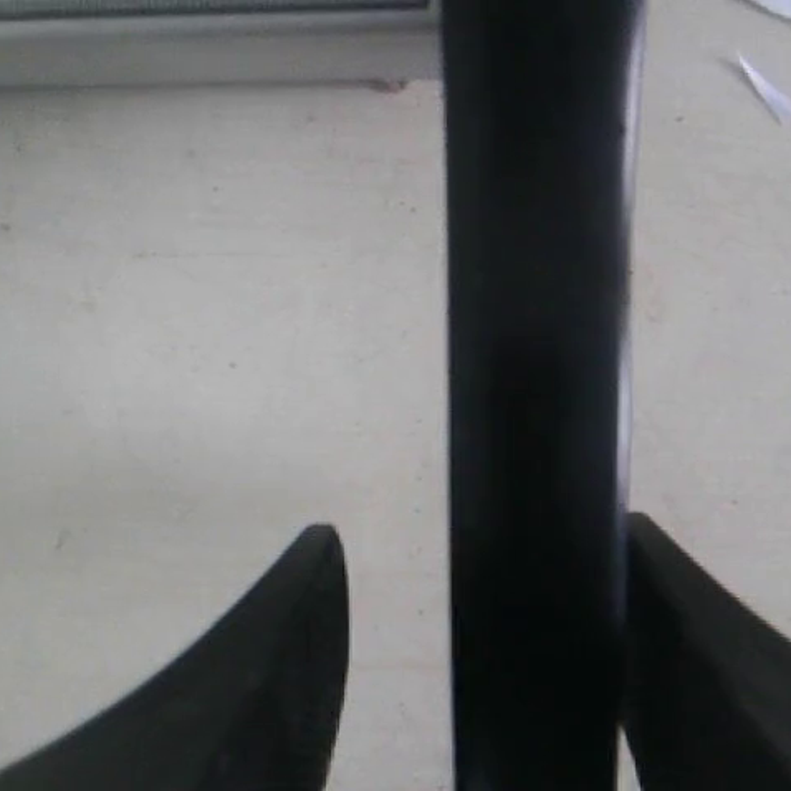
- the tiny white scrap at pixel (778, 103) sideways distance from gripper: right: 0.05 m
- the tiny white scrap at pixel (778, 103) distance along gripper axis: 0.05 m
